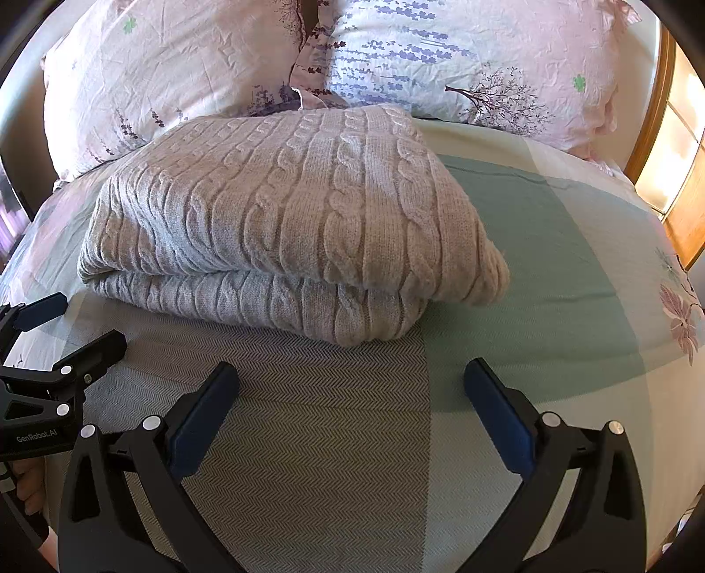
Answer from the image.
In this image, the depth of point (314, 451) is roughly 97 millimeters.
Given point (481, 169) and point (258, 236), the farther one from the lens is point (481, 169).
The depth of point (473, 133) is 248 millimeters.
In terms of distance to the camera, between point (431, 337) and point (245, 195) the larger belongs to point (431, 337).
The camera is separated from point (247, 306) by 113 millimeters.
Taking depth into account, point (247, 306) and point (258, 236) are 37 millimeters apart.
